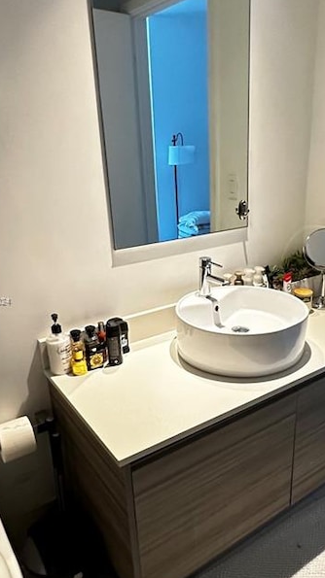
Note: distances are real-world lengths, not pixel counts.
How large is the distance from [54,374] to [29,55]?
91cm

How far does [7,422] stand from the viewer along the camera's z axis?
4.63ft

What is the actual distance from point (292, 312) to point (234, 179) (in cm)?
57

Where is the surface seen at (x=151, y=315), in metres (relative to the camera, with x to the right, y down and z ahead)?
(-0.04, 0.10, 1.60)

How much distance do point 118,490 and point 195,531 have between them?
0.30 metres

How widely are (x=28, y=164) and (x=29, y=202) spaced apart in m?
0.10

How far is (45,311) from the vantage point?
142 centimetres

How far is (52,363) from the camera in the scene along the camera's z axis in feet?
4.60

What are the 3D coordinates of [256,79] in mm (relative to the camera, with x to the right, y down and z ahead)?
(358, -789, 1676)

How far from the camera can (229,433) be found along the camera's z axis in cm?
121

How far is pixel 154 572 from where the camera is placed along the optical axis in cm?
120

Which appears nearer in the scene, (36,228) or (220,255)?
(36,228)

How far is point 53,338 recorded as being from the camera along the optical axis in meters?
1.40

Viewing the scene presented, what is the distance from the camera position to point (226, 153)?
67.2 inches

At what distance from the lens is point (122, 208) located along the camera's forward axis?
4.88ft

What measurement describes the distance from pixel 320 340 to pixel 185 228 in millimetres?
637

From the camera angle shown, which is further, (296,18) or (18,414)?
(296,18)

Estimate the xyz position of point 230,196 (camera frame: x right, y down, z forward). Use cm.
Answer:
(27, -36, 174)

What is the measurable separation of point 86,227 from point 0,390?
0.57 metres

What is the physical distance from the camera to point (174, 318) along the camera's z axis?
1.63 meters
